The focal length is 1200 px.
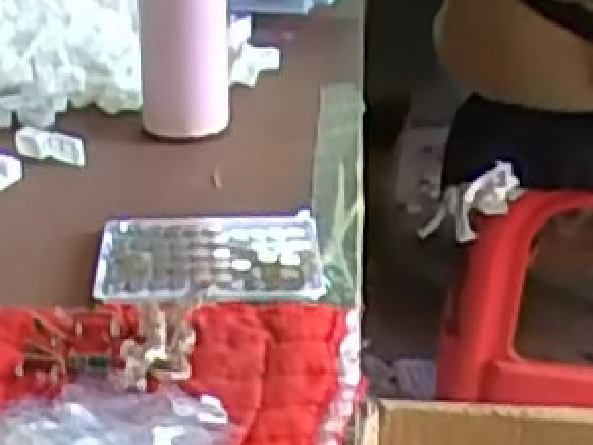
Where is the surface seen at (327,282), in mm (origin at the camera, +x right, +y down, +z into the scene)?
(17, 35, 690)

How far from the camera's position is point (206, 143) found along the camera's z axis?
0.857m

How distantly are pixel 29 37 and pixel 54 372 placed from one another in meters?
0.455

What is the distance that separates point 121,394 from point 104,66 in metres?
0.462

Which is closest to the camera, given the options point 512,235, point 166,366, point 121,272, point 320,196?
point 166,366

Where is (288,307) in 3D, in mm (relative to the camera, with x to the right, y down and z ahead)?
(-5, 46, 658)

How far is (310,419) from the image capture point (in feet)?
1.837

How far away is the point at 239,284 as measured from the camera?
2.249 feet

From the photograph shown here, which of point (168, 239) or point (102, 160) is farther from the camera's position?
point (102, 160)

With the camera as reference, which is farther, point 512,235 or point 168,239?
point 512,235

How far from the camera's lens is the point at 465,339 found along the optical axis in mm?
1662

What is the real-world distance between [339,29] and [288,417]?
0.673 m

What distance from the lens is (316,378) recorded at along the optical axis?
23.48 inches

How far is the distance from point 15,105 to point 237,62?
0.635 ft

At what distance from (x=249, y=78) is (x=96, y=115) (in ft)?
0.538

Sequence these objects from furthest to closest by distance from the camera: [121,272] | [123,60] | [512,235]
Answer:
[512,235], [123,60], [121,272]

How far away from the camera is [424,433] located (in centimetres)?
94.9

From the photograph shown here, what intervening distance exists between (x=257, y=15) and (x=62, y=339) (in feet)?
1.982

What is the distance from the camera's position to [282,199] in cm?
88.3

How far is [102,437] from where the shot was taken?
1.761 ft

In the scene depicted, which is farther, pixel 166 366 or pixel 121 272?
pixel 121 272

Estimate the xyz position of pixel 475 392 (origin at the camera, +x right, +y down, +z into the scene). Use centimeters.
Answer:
(25.0, 23.9, 169.6)

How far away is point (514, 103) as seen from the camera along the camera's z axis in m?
1.489
